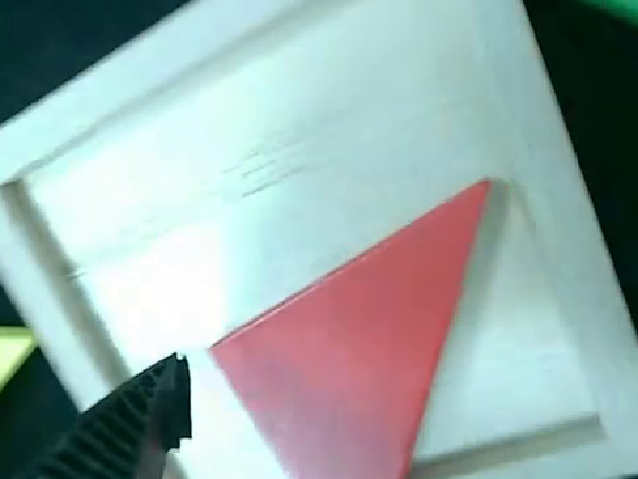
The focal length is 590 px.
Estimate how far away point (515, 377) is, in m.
0.131
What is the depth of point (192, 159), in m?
0.133
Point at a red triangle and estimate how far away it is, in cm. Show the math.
Position in the image: (331, 372)
Edge pixels: (235, 331), (429, 389)
Size in the image = sqrt((429 - 235)**2 + (389 - 331)**2) = 202 px
Real size ~ 4.6 cm
Depth = focal length * real size / size in the image = 590 * 4.6 / 202 = 13.4 cm
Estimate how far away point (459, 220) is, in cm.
12.0
